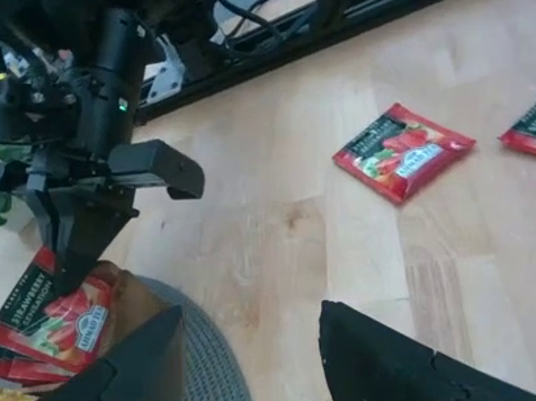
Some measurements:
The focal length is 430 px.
**Question:** hmm, the red strawberry packet at 402,151... left of my hand or right? Return JSON.
**Answer:** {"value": "right"}

**Question:** What forward advance puts the fingertips level with the red strawberry packet at 402,151 in inches? Return JSON.
**Answer:** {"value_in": 8.1}

